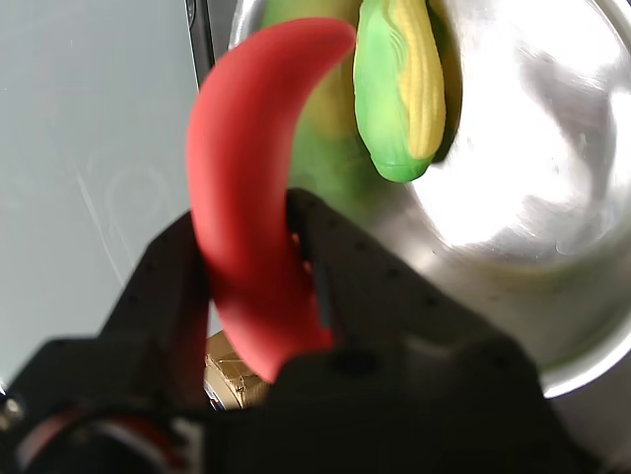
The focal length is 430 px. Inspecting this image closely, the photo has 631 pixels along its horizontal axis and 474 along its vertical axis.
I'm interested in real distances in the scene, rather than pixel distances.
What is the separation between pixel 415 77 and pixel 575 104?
0.281ft

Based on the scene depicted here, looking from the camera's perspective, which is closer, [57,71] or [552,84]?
[552,84]

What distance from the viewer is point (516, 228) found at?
22.3cm

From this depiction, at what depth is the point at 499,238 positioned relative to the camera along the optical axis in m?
0.23

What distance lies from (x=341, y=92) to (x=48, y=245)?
0.40 m

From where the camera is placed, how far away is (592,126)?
0.16 m

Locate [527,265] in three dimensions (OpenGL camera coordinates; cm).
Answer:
(12.9, -1.5, -21.9)

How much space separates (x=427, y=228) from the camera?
266 millimetres

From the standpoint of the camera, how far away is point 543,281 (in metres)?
0.20

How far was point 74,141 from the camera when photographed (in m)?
0.39

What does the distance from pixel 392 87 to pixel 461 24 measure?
5.7 cm

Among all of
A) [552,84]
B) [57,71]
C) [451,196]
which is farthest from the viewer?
[57,71]

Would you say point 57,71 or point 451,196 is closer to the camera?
point 451,196

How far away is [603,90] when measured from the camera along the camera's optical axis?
0.15 m

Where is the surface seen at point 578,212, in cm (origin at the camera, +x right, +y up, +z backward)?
(14.4, 1.4, -18.5)

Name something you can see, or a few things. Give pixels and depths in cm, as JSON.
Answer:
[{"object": "toy corn", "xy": [404, 84], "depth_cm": 20.0}]

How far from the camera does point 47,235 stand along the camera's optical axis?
431 mm

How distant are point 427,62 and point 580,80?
0.08m
